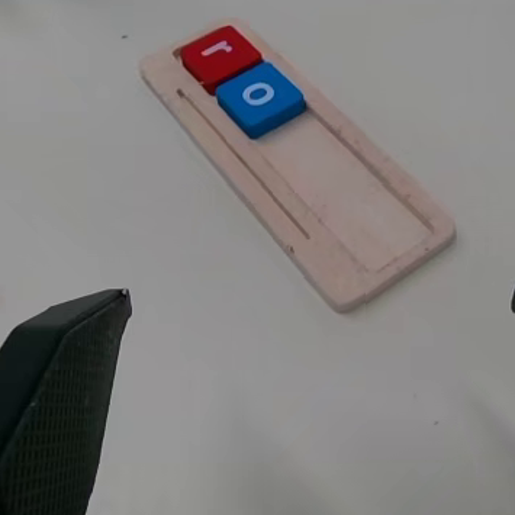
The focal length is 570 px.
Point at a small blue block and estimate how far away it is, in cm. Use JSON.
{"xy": [261, 100], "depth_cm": 25.5}
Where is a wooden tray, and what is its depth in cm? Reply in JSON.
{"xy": [341, 209], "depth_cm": 23.3}
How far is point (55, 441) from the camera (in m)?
0.07
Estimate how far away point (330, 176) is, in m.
0.24
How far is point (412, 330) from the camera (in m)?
0.20
